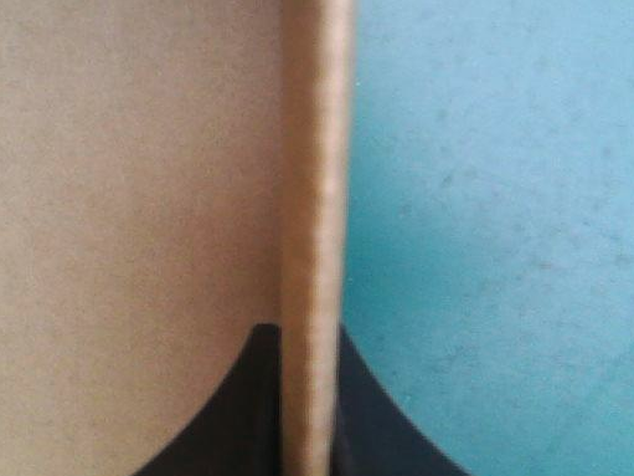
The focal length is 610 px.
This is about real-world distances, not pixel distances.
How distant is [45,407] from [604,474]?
0.16 m

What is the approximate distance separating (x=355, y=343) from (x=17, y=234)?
0.312ft

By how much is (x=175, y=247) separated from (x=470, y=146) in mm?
82

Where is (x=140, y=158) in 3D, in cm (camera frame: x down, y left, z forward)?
(-2.0, 4.5, 15.4)

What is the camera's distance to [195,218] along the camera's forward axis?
0.16 metres

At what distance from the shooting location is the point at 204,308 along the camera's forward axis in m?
0.17

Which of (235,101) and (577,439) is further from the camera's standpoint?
(577,439)

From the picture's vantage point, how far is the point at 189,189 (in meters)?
0.16

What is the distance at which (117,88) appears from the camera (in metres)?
0.15

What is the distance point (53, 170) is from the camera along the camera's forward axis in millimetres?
155

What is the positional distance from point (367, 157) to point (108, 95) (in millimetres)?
68

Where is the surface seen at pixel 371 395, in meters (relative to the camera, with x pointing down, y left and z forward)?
(0.023, -0.008, 0.093)

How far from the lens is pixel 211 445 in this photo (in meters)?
0.08

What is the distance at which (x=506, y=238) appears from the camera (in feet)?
0.55

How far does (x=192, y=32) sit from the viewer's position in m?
0.15

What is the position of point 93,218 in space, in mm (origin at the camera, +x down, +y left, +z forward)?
(-5, 58, 158)

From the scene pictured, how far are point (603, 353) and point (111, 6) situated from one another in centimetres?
15.6

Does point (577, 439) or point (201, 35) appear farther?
point (577, 439)

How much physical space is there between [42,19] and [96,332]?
0.268ft

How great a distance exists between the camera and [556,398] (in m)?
0.17
